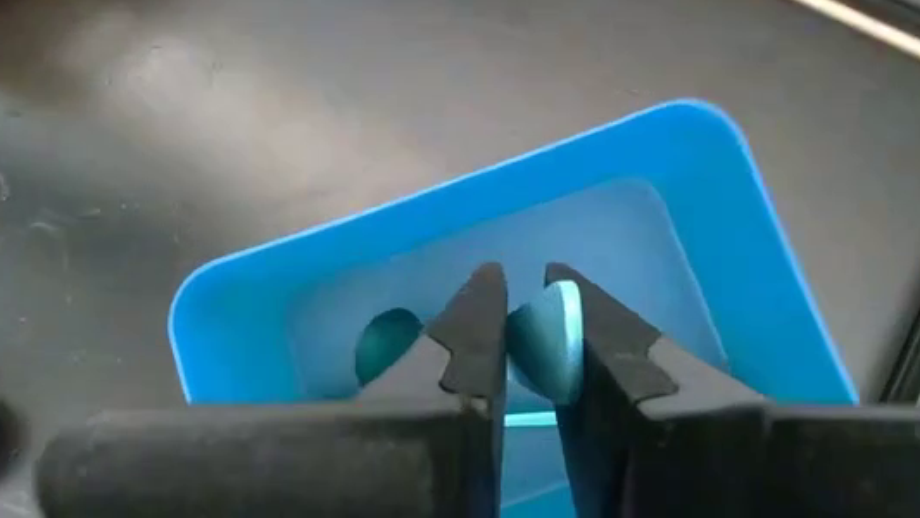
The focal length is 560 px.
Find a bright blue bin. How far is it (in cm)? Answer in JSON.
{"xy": [632, 201], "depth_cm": 24.4}
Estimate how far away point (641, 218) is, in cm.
24.3
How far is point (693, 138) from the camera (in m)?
0.199
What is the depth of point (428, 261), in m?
0.244
